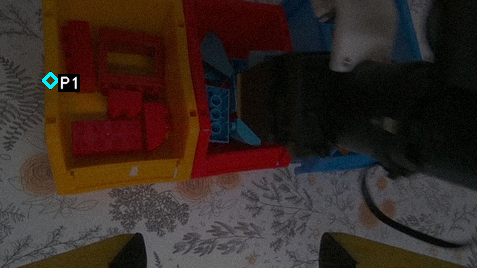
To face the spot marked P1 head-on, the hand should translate 138mm left and 8mm up.
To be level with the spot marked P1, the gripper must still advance 160mm.
